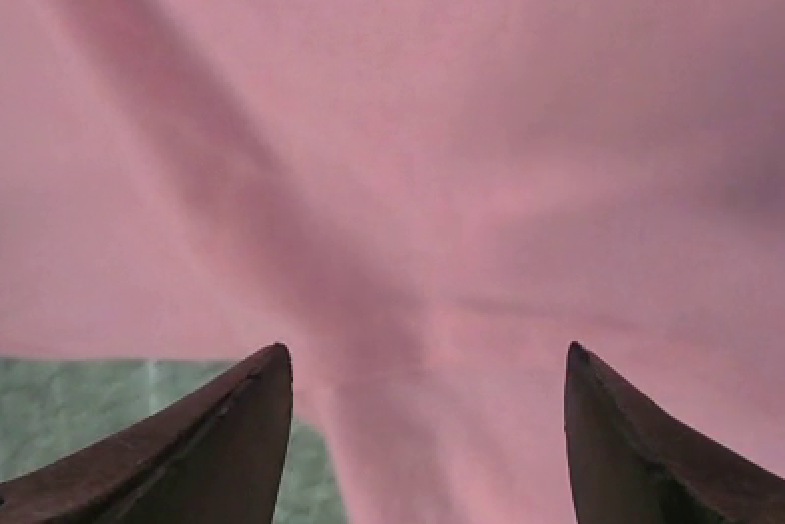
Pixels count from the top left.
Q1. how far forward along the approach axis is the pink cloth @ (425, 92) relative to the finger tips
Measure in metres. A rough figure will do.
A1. 0.07 metres

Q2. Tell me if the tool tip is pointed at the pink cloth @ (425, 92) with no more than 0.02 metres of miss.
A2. yes

